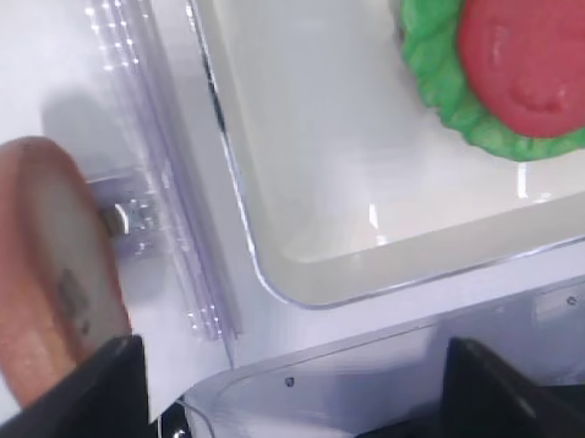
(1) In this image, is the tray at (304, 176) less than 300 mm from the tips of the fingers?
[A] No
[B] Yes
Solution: B
